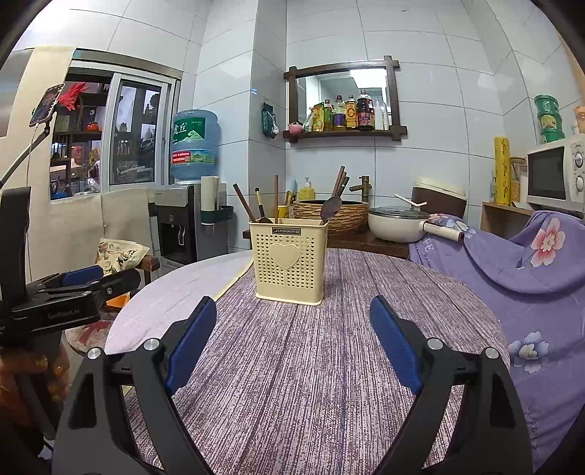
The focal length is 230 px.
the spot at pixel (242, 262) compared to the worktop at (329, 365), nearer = worktop at (329, 365)
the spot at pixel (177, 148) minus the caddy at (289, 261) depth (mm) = 600
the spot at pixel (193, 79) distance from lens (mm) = 1182
